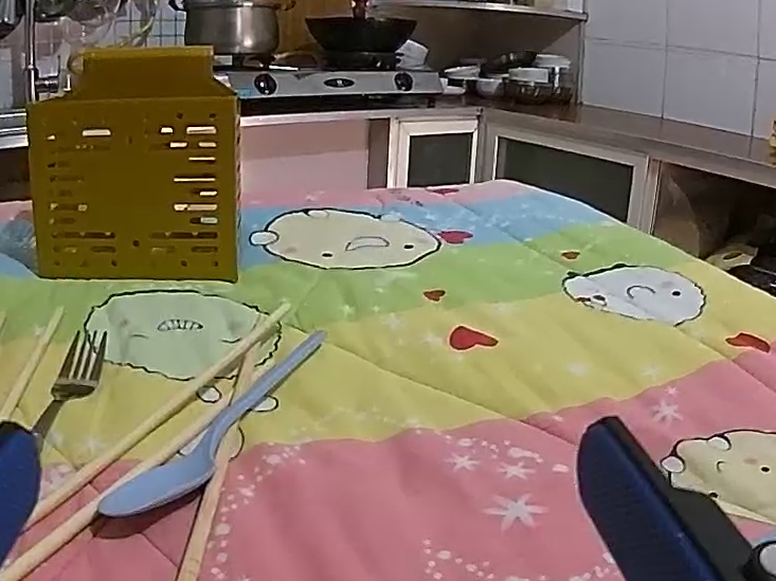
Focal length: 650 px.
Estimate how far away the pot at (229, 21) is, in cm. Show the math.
Real size ≈ 29.7 cm
Edges: (170, 4), (280, 38)
Size in the image = √((280 − 170)² + (38 − 4)²) = 115 px
Distance from the camera = focal length × real size ÷ size in the image = 650 × 29.7 ÷ 115 = 167.9 cm
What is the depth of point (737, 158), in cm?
119.2
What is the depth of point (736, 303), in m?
0.366
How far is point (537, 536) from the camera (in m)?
0.208
